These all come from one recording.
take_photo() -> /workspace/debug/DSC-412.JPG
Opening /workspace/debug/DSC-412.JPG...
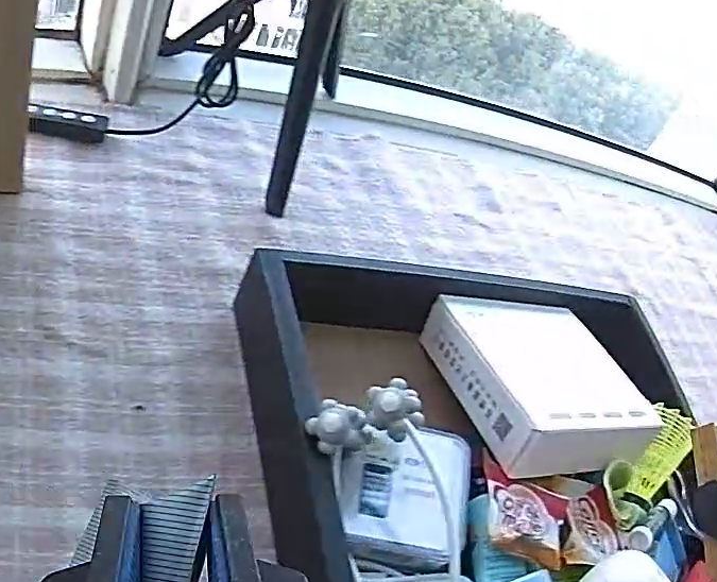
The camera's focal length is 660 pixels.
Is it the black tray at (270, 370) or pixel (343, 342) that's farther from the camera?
pixel (343, 342)
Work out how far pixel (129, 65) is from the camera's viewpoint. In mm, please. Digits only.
433
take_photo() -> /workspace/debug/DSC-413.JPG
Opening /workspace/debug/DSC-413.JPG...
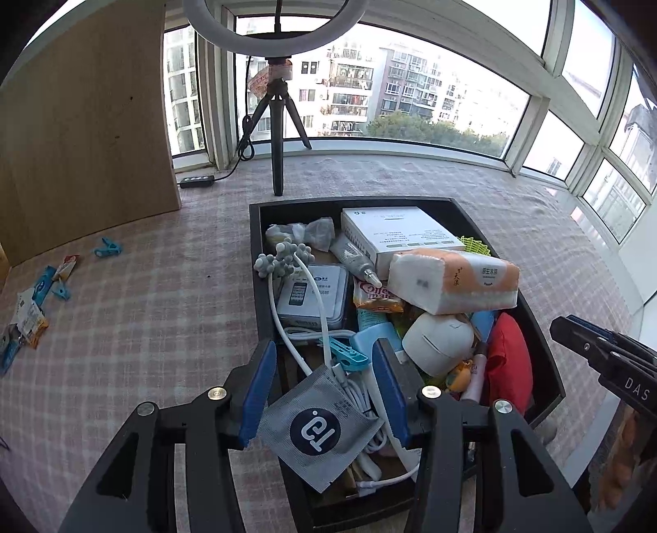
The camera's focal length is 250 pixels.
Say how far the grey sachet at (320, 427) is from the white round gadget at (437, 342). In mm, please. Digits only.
106
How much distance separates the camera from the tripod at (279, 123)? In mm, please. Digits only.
329
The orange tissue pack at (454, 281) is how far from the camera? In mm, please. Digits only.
169
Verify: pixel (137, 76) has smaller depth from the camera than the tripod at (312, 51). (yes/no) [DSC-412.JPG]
no
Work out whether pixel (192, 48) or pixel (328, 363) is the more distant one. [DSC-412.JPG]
pixel (192, 48)
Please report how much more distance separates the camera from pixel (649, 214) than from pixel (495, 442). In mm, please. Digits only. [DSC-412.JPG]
407
